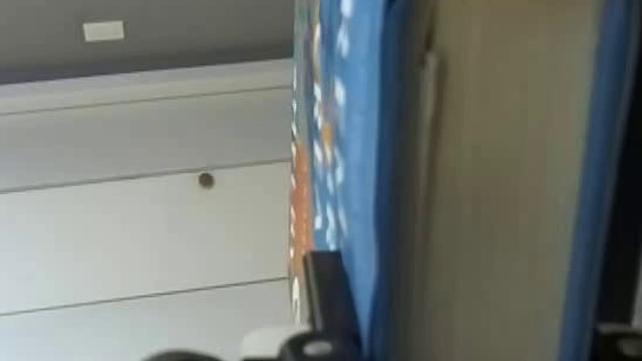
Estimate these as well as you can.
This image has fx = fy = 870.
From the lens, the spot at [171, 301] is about 114.7 in away.
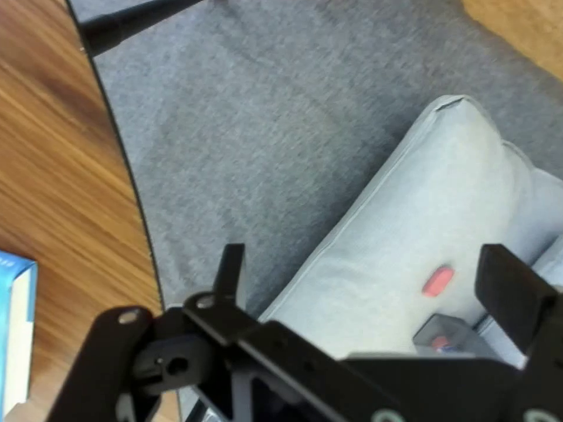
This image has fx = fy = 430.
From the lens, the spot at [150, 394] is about 4.4 in away.
